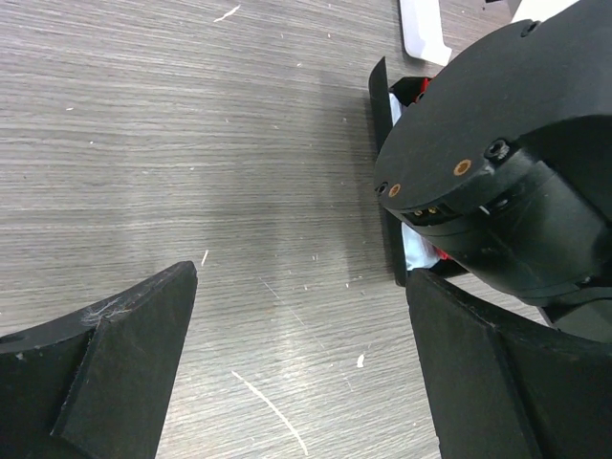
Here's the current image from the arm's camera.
Question: Distance of the case located at (382, 125) relative to the spot at pixel (215, 109)?
Answer: 126 mm.

Question: How do the spot at pixel (254, 365) and the case located at (382, 125) compare, which is closer to the camera?
Answer: The spot at pixel (254, 365).

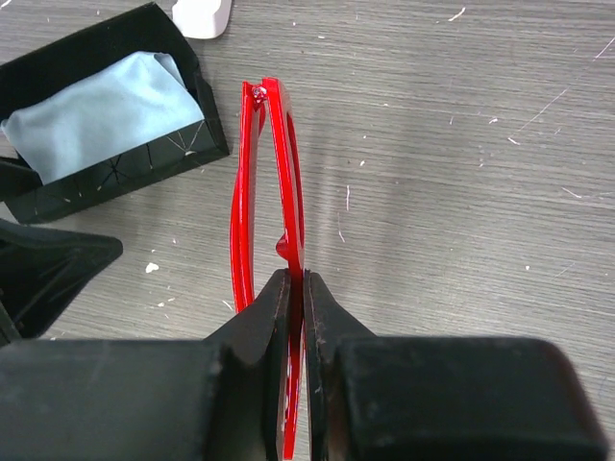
Question: Distance of the spot at pixel (109, 151) relative to the spot at pixel (485, 27)?
Answer: 273 mm.

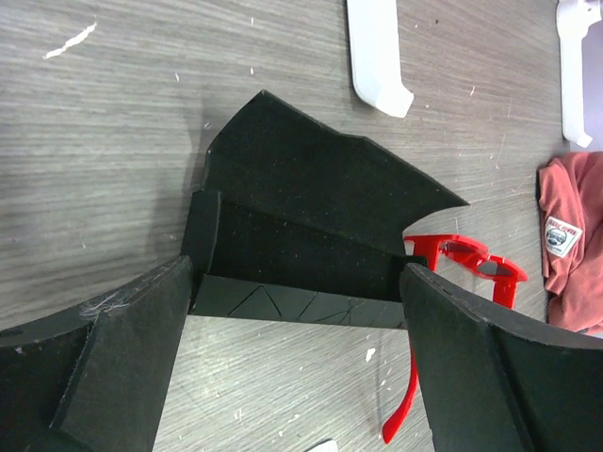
Question: Distance of the spot at pixel (169, 66) relative to the case located at (311, 217)?
Answer: 104 mm.

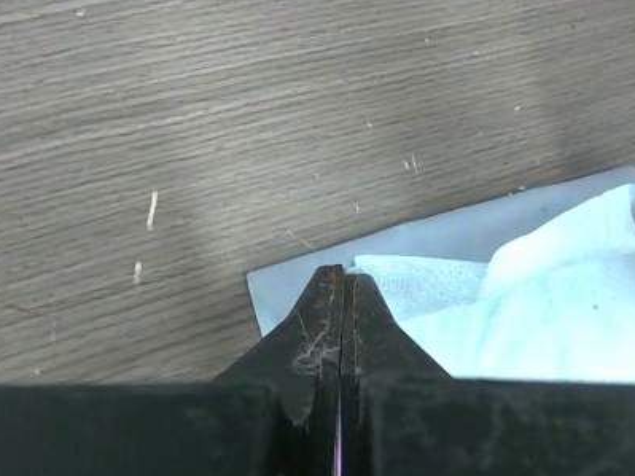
Question: Distance of the spot at pixel (492, 115) relative to the blue cloth located at (556, 311)?
Answer: 68 mm.

